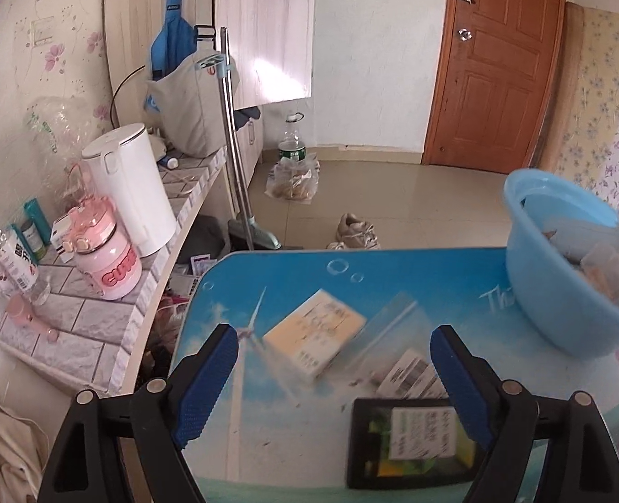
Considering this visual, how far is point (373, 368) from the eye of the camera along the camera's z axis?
0.637ft

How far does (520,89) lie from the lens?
1.184 meters

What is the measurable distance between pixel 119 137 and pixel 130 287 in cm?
24.1

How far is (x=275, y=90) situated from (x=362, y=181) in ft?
2.501

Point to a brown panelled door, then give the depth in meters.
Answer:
(496, 55), 1.071 meters

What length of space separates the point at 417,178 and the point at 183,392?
1652mm

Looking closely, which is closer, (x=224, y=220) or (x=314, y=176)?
(x=224, y=220)

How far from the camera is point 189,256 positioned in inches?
35.89

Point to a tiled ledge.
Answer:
(84, 311)

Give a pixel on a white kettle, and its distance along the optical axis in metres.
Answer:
[125, 187], 0.331 metres

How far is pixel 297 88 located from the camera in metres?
0.883

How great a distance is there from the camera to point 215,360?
3.52 inches

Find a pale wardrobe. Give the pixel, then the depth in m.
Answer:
(263, 23), 0.658 m

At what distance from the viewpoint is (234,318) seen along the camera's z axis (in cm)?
23.3

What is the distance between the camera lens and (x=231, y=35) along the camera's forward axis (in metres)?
0.637

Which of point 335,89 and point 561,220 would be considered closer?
point 561,220

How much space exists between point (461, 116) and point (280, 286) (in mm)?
1708

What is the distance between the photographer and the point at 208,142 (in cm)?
71.3

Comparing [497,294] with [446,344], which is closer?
[446,344]

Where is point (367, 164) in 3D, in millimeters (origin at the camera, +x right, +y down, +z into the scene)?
(341, -521, 1610)

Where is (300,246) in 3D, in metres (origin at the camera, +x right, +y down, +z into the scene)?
(-0.036, -0.018, 1.108)
